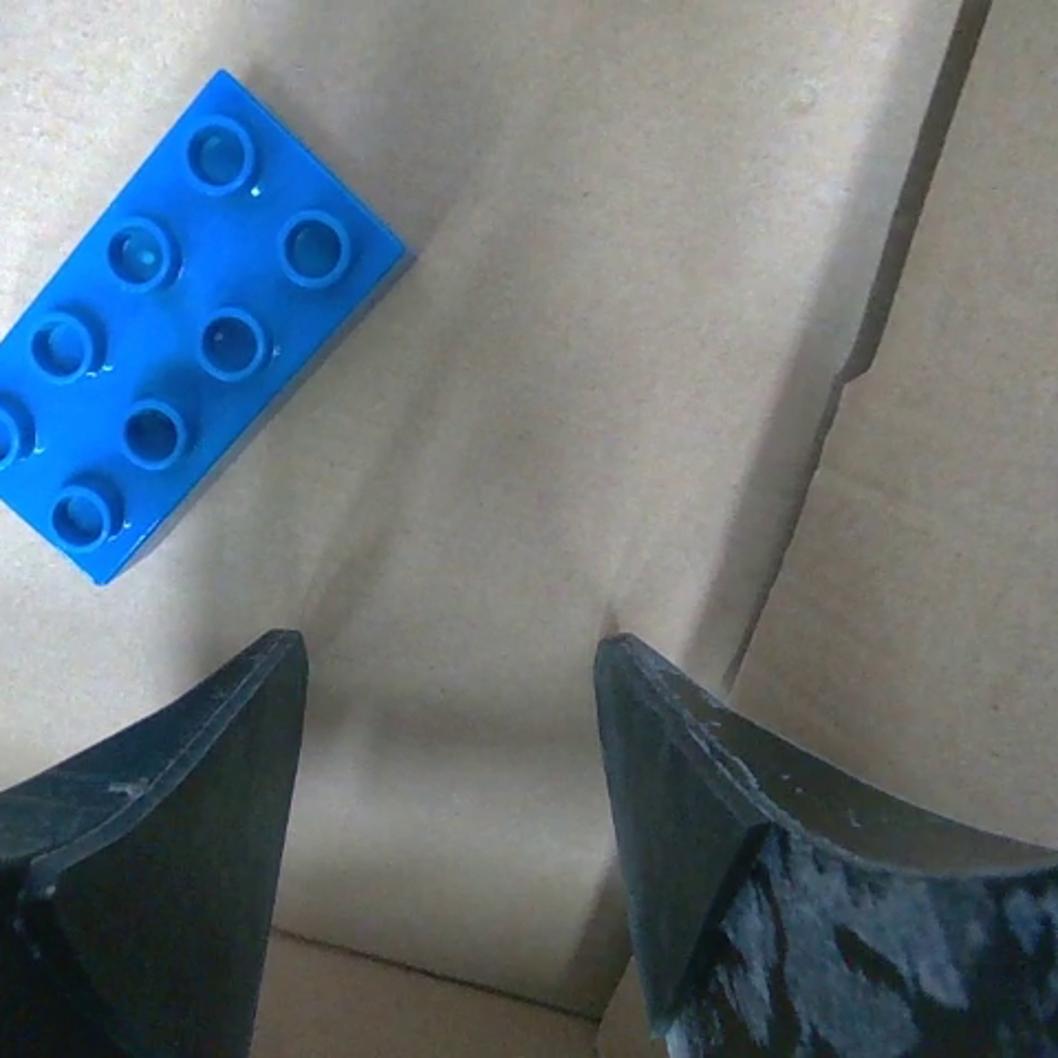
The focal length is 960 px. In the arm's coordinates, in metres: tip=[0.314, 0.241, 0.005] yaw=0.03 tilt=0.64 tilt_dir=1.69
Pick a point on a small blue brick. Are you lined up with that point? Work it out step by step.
Small blue brick: at (228, 265)
Where the gripper would land if lowered vertically: (451, 646)
Error right in the image: about -0.028 m
Error up in the image: about 0.059 m
Image right, in the arm's axes = (cos(yaw), sin(yaw)) = (cos(0.03), sin(0.03)) = (1.000, 0.030)
Image up, in the arm's axes = (-sin(yaw), cos(yaw)) = (-0.030, 1.000)
Move = error right * image right + error up * image up = -0.028 * (1.000, 0.030) + 0.059 * (-0.030, 1.000) = (-0.030, 0.058) m
Target = tip + move = (0.314, 0.241) + (-0.030, 0.058) = (0.284, 0.299) m
Length of the move = sqrt((-0.030)^2 + 0.058^2) = 0.065 m
Lined up (within 0.02 m)? 0.065 >= 0.02, so no
